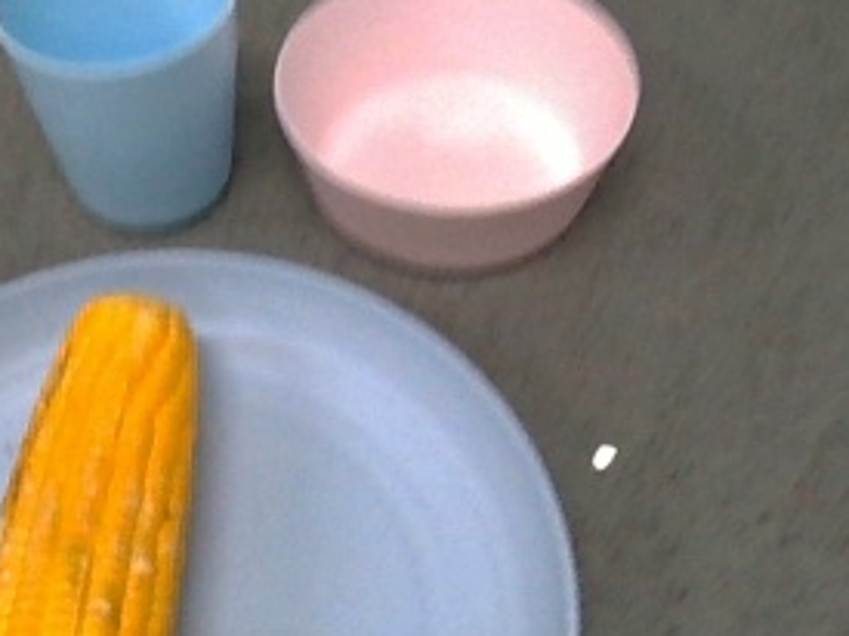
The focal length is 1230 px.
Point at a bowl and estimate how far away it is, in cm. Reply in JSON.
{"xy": [458, 97], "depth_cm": 45.9}
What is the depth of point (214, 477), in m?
0.363
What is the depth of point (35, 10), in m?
0.399
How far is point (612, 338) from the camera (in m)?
0.397
